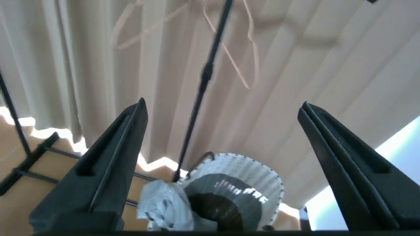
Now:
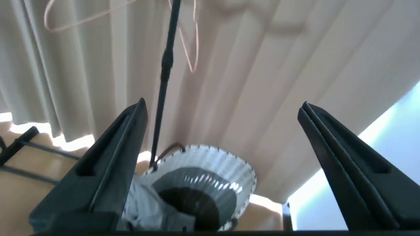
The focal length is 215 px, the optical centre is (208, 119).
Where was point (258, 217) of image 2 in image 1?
[277, 222]
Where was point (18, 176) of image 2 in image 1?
[43, 182]
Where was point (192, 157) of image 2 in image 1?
[219, 164]
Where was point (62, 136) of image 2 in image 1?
[82, 142]
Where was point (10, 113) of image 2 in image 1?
[32, 118]
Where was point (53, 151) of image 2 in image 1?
[74, 156]
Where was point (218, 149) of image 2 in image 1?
[245, 157]
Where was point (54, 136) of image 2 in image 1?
[74, 142]
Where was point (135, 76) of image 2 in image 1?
[163, 84]
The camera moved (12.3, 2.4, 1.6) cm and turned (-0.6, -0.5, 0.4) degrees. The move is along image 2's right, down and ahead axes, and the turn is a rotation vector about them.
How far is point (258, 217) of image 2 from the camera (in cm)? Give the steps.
Same point in image 1: (277, 222)
Lens distortion: small
Corrected for the turn = (277, 222) rotated by (0.6, 0.5, -0.4) degrees = (279, 219)
Shift in x = 279 - 258 = 21 px
Pixels from centre = 279 - 208 = 71 px
Depth = (focal length * move right - pixels from centre * move ahead) / shift = (215 * 12.3 - 71 * 1.6) / 21 = (2644.5 - 113.6) / 21 = 2530.9 / 21 = 120.5 cm
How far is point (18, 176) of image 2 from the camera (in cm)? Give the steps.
Same point in image 1: (43, 182)
Lens distortion: small
Corrected for the turn = (43, 182) rotated by (0.6, 0.5, -0.4) degrees = (47, 180)
Shift in x = 47 - 18 = 29 px
Pixels from centre = 47 - 208 = -161 px
Depth = (focal length * move right - pixels from centre * move ahead) / shift = (215 * 12.3 - (-161) * 1.6) / 29 = (2644.5 - (-257.6)) / 29 = 2902.1 / 29 = 100.1 cm
